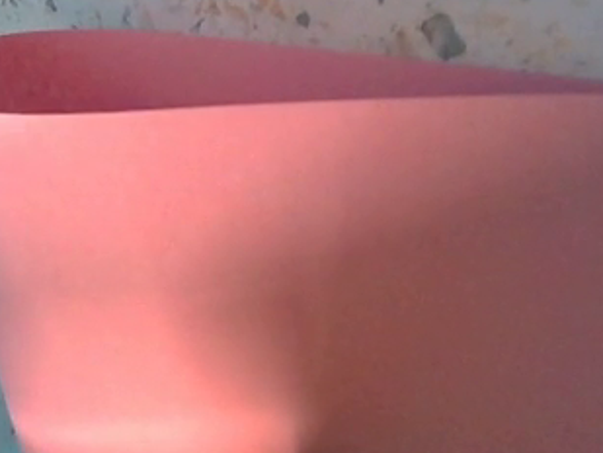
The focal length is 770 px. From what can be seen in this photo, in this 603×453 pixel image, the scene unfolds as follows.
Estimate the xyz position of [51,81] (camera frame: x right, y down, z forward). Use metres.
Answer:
(-0.031, -0.018, 0.095)

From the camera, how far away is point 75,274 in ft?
0.33

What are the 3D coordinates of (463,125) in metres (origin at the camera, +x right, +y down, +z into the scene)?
(0.014, -0.009, 0.068)

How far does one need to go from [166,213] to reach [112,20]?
2.8cm

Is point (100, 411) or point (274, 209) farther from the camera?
point (100, 411)

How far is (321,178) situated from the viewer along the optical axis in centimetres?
7.7

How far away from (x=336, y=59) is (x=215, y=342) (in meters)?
0.04

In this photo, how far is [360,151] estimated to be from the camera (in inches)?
2.92

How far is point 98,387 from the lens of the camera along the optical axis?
0.10 meters

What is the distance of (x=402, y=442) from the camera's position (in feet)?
0.27

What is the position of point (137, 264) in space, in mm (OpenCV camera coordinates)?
(-20, 5, 94)

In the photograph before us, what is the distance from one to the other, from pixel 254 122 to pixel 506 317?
32 millimetres

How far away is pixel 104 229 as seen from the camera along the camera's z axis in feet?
0.31

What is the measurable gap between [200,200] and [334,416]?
0.094ft

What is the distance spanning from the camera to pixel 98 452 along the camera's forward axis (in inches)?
4.31

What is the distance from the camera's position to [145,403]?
0.10m

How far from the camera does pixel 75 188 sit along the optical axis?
0.10 metres

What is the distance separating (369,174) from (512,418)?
2.8cm

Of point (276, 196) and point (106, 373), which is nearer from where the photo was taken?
point (276, 196)

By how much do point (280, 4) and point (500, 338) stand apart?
0.04 meters

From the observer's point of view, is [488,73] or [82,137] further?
[82,137]
